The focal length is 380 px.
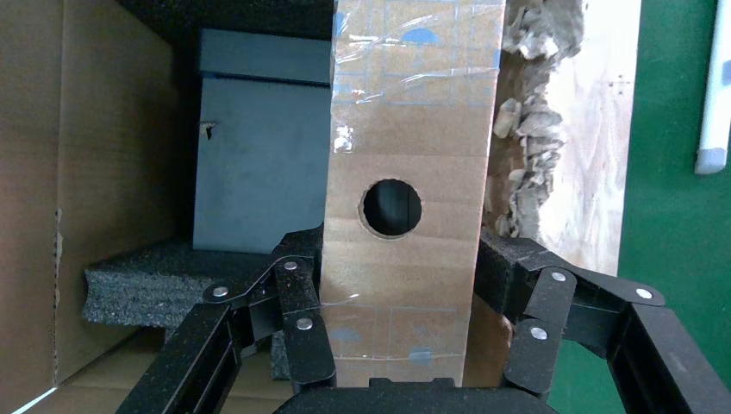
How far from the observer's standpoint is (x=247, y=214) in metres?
0.399

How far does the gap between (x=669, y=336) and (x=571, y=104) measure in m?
0.935

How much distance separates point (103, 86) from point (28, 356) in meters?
0.218

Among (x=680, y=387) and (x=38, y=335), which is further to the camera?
(x=38, y=335)

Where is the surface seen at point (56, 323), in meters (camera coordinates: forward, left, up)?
(0.292, 0.244, -0.088)

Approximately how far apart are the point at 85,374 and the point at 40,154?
0.189 meters

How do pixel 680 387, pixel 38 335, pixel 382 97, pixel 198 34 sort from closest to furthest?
pixel 680 387
pixel 382 97
pixel 38 335
pixel 198 34

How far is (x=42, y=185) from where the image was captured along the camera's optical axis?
0.879ft

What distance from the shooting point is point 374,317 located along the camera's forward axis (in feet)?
0.413

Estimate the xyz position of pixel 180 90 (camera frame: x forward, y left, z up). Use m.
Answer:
(0.438, 0.220, 0.141)

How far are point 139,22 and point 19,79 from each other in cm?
14.3

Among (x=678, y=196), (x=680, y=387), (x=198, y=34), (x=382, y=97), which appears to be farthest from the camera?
(x=678, y=196)

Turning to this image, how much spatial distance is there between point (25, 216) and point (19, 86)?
0.087 m

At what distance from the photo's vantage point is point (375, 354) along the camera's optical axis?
0.127 meters

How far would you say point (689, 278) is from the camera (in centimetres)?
105.8

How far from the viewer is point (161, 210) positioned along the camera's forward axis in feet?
1.389

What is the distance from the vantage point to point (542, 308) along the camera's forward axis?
0.311ft

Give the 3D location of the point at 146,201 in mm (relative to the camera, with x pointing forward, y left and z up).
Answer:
(393, 233, 10)

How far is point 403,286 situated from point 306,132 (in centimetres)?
30.3

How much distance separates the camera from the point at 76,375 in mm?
316

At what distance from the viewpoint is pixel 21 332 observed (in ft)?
0.864

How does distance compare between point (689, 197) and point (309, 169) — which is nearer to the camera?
point (309, 169)
